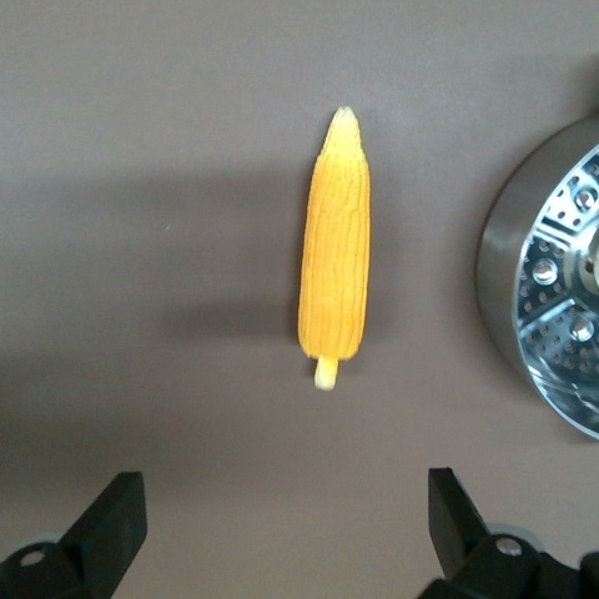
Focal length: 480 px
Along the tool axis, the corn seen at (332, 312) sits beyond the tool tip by 18.8 centimeters.
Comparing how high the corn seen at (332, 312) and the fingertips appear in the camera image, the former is higher.
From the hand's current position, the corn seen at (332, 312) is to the right.
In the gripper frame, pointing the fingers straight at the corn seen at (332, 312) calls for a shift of 2.2 centimeters right and 3.0 centimeters up.
